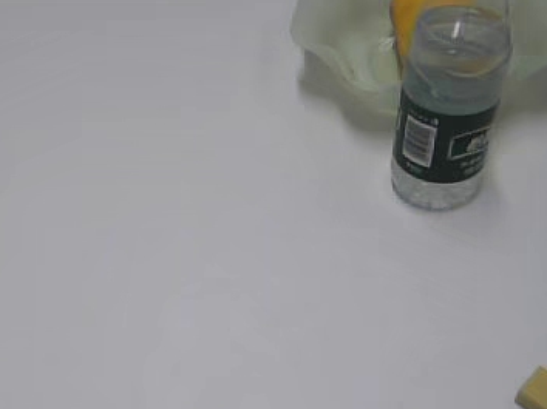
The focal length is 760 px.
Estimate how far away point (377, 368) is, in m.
0.413
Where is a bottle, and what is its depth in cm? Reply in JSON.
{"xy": [459, 48], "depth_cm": 41.1}
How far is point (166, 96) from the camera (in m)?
0.580
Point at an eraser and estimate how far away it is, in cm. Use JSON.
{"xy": [546, 394], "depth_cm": 38.8}
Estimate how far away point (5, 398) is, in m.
0.408
